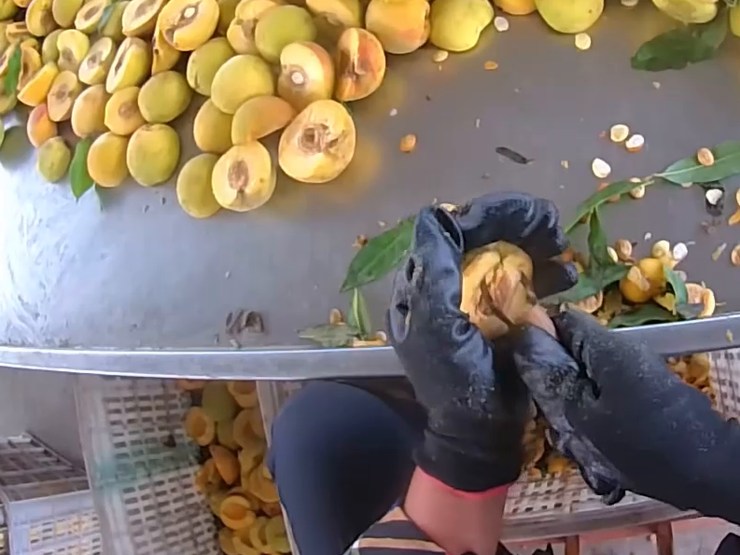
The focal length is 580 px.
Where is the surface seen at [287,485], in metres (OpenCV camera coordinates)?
(-0.061, 0.144, 0.380)

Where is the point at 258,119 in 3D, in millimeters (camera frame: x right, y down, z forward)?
(-100, -134, 479)

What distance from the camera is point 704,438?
216mm

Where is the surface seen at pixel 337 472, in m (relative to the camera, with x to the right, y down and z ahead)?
(-0.024, 0.127, 0.361)

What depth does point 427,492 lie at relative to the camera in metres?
0.297

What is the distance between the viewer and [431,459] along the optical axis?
29.5 cm

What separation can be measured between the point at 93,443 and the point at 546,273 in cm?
71.5

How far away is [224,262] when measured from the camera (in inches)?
20.59

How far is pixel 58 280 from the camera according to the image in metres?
0.619

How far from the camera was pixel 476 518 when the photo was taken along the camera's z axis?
0.296m

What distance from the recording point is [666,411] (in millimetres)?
224

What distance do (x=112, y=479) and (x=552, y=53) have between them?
80.2 cm

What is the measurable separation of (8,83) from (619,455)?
86.4cm

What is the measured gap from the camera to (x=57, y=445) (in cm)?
116.2

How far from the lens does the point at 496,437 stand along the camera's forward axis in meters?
0.288
